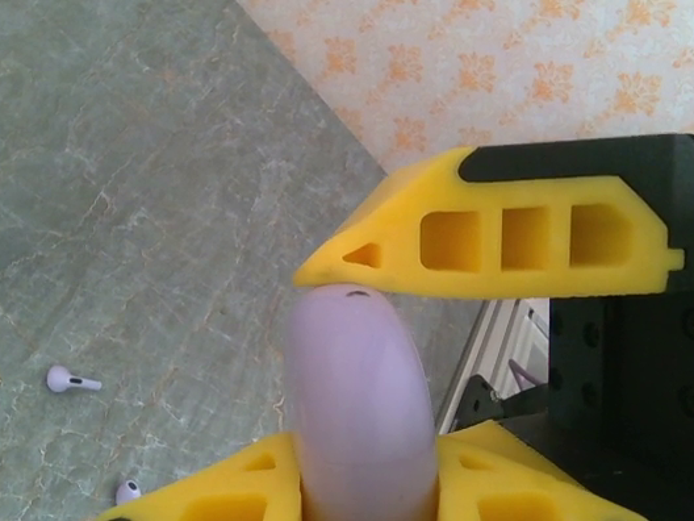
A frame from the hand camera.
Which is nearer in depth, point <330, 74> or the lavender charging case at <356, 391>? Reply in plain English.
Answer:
The lavender charging case at <356, 391> is nearer the lens.
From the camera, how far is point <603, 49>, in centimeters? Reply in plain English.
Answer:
It's roughly 57.9 cm from the lens.
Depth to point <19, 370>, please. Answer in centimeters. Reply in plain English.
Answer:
Around 32.0 cm.
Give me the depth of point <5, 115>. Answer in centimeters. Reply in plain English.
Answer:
39.9 cm from the camera.
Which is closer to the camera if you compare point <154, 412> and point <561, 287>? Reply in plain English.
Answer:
Point <561, 287> is closer to the camera.
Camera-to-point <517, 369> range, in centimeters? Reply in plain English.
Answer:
65.7 cm or so.
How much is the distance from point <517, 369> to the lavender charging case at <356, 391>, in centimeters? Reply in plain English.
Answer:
Approximately 63.9 cm.
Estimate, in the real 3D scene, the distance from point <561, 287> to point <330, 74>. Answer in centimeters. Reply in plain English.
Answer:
70.0 cm
